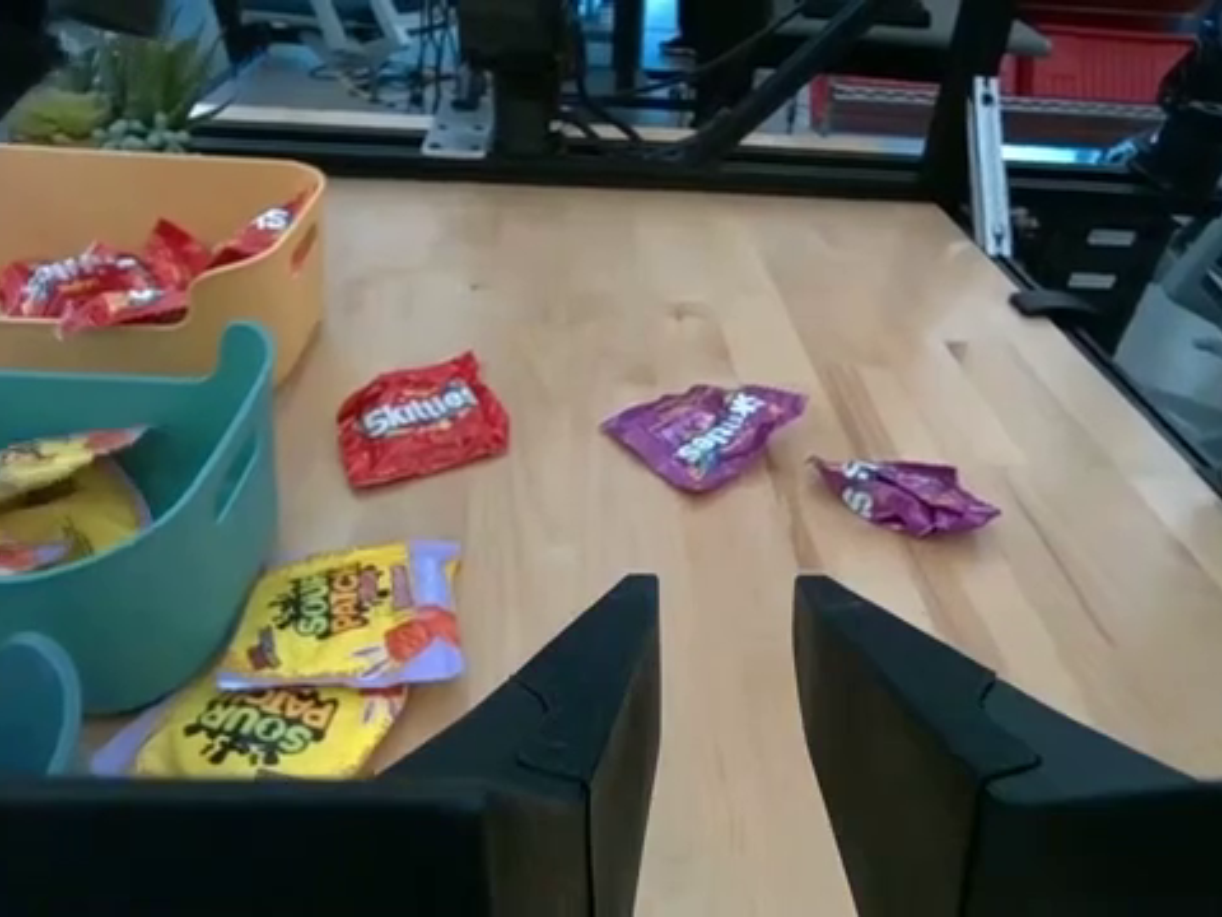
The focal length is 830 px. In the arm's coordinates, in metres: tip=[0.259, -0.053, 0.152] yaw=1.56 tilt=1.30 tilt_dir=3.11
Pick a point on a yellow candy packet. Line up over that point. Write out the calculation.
Yellow candy packet: at (294, 729)
Where the gripper would land: below the image
Gap right in the image ≈ -0.116 m
Gap up in the image ≈ 0.082 m
Image right, in the arm's axes = (cos(yaw), sin(yaw)) = (cos(1.56), sin(1.56)) = (0.011, 1.000)
Image up, in the arm's axes = (-sin(yaw), cos(yaw)) = (-1.000, 0.011)
Move = gap right × image right + gap up × image up = -0.116 × (0.011, 1.000) + 0.082 × (-1.000, 0.011) = (-0.083, -0.115) m
Goal = tip + move = (0.259, -0.053) + (-0.083, -0.115) = (0.176, -0.168) m
Distance to move = √((-0.083)² + (-0.115)²) = 0.142 m
Lined up before moving (within 0.02 m)? 0.142 ≥ 0.02, so no
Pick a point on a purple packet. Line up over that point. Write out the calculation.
Purple packet: at (696, 434)
Where the gripper would land: below the image
Gap right in the image ≈ 0.014 m
Gap up in the image ≈ 0.261 m
Image right, in the arm's axes = (cos(yaw), sin(yaw)) = (cos(1.56), sin(1.56)) = (0.011, 1.000)
Image up, in the arm's axes = (-sin(yaw), cos(yaw)) = (-1.000, 0.011)
Move = gap right × image right + gap up × image up = 0.014 × (0.011, 1.000) + 0.261 × (-1.000, 0.011) = (-0.261, 0.017) m
Goal = tip + move = (0.259, -0.053) + (-0.261, 0.017) = (-0.002, -0.036) m
Distance to move = √((-0.261)² + 0.017²) = 0.262 m
Lined up before moving (within 0.02 m)? 0.262 ≥ 0.02, so no
